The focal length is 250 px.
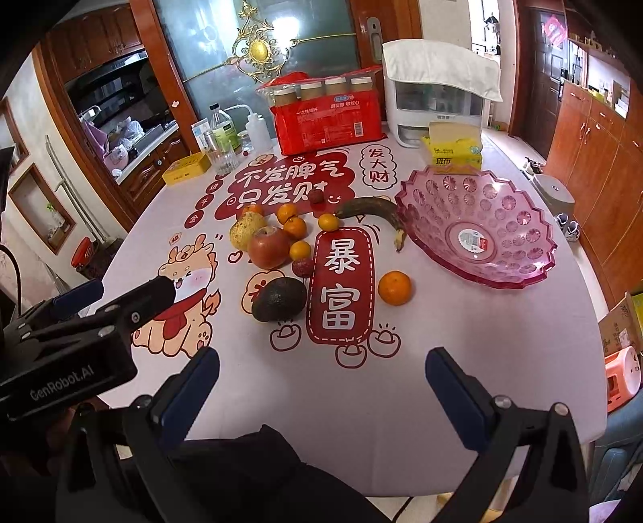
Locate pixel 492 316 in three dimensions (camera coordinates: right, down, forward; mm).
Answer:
(240, 55, 282)

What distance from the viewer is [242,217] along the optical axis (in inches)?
15.76

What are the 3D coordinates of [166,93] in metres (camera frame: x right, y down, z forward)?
(-0.564, -0.666, 0.564)

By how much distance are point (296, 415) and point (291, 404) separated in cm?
1.5

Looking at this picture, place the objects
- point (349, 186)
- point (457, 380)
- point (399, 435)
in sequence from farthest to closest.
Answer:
1. point (349, 186)
2. point (399, 435)
3. point (457, 380)

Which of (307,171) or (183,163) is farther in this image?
(183,163)

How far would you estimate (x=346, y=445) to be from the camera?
233 millimetres

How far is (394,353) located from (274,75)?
819 mm

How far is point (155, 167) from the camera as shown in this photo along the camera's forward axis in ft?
4.417

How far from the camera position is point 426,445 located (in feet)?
0.700

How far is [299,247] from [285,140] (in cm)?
38.7

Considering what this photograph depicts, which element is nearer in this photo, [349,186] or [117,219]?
[349,186]

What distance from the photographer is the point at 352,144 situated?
24.06 inches

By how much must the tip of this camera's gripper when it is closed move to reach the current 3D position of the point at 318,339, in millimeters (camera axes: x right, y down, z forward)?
(-5, 45, 187)

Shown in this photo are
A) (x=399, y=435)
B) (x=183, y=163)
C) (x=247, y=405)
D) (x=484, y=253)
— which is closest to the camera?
(x=399, y=435)

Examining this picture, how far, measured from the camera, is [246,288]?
0.386 m

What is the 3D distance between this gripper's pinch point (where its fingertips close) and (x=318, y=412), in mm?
182

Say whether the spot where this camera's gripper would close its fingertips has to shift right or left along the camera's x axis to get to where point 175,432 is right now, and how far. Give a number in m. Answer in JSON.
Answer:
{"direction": "left", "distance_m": 0.055}

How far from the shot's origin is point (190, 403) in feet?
0.264

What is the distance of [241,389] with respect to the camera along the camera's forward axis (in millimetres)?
292

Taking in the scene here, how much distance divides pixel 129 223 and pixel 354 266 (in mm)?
1498

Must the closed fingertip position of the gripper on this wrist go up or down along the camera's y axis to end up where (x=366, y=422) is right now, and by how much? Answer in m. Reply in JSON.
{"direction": "down", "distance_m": 0.132}

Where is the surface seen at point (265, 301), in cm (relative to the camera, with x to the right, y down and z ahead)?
(-7.5, 3.3, 31.5)

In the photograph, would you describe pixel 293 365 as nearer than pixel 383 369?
No

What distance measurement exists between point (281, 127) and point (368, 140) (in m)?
0.241

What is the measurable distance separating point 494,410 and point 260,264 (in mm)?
359

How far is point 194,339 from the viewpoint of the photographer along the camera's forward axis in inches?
13.63
